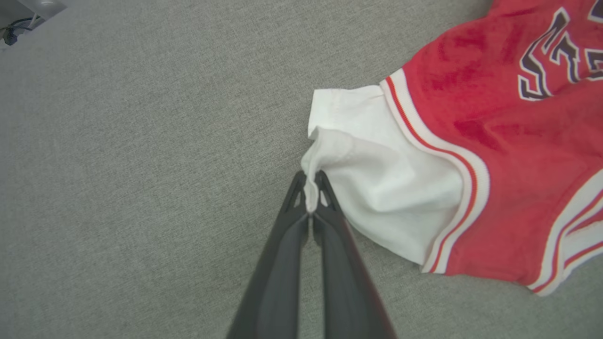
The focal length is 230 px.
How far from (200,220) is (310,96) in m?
0.119

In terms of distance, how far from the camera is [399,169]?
143 millimetres

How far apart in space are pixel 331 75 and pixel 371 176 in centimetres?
8.3

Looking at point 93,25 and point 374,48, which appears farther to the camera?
point 93,25

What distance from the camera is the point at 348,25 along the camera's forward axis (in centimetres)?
17.7

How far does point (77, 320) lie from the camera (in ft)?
0.525

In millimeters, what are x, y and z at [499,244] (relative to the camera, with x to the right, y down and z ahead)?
(130, 54, 145)

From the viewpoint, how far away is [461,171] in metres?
0.135

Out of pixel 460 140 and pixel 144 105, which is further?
pixel 144 105

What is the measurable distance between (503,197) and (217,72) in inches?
8.42

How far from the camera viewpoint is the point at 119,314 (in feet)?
0.517

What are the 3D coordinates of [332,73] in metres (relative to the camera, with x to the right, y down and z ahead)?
(0.024, -0.067, 0.171)

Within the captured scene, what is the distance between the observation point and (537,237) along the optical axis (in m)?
0.144

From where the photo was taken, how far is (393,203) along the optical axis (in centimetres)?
13.6

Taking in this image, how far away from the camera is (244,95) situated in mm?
173

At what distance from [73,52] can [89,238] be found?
0.566ft

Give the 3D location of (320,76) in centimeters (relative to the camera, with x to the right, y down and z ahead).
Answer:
(1.4, -6.4, 17.1)

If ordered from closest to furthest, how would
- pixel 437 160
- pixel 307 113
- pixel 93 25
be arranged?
pixel 437 160 → pixel 307 113 → pixel 93 25

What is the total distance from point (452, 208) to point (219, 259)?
0.157 meters

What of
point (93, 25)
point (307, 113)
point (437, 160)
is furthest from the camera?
point (93, 25)

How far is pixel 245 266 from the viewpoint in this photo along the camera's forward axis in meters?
0.155

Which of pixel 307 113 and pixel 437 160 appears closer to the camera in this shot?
pixel 437 160

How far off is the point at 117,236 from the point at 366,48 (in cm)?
23.4
